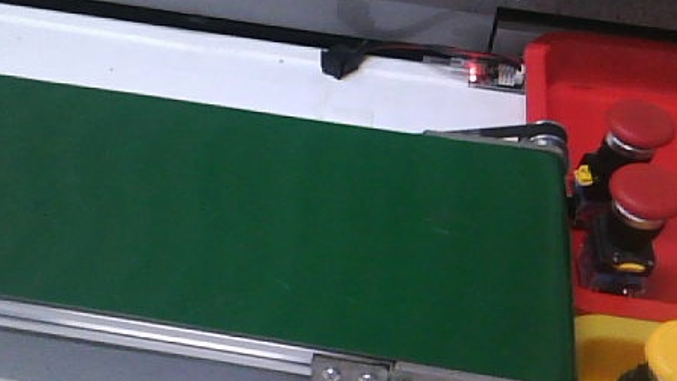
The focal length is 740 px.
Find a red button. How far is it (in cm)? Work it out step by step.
Pixel: (641, 124)
Endpoints: (608, 124), (674, 124)
Size in pixels = 674 − 608 = 66 px
Real size ≈ 3.5 cm
Distance = focal length × real size / size in pixels = 740 × 3.5 / 66 = 39.2 cm
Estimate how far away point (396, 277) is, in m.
0.337
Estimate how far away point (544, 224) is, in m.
0.362
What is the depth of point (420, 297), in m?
0.331
